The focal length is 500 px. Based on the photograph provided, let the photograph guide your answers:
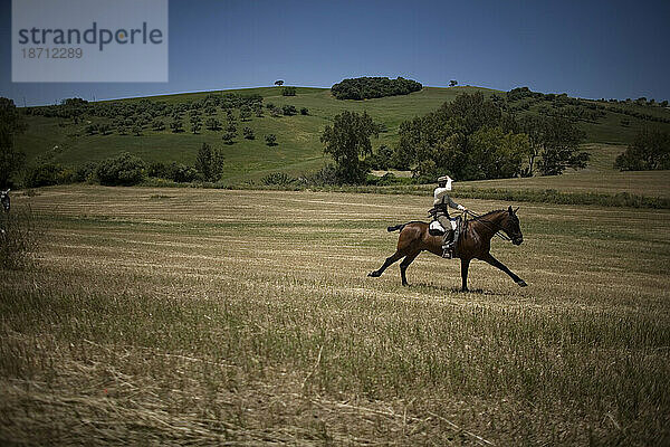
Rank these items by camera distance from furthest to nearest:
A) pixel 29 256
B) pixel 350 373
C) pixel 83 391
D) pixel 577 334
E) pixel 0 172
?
pixel 0 172
pixel 29 256
pixel 577 334
pixel 350 373
pixel 83 391

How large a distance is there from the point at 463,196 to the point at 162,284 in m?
51.1

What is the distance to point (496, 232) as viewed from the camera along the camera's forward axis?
15.1 metres

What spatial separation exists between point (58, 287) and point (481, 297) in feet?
33.4

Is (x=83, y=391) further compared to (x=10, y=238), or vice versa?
(x=10, y=238)

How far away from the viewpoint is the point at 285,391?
17.3 ft

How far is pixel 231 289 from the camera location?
37.5ft

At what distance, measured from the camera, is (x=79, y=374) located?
5035 millimetres

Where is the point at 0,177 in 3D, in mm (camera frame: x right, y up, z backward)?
(-29996, 4156, -45250)

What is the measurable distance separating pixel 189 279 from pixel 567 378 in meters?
9.45

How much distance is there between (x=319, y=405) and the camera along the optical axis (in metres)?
5.06

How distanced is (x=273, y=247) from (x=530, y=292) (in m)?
15.3

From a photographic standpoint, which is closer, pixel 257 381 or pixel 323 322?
pixel 257 381

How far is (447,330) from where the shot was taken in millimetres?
8367

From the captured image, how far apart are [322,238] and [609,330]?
24073 mm

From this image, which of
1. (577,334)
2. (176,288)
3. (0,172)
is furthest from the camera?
(0,172)

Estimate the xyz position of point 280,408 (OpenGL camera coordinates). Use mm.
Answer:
(-522, -1780, -4859)

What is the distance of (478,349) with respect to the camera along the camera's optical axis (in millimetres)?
7316

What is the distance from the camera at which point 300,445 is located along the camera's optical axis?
14.1 feet

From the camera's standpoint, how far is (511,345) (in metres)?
7.65

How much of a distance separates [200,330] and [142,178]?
7155 centimetres

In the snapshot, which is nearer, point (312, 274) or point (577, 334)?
point (577, 334)

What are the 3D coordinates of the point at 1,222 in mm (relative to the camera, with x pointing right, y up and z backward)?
(-8785, 15, -13297)
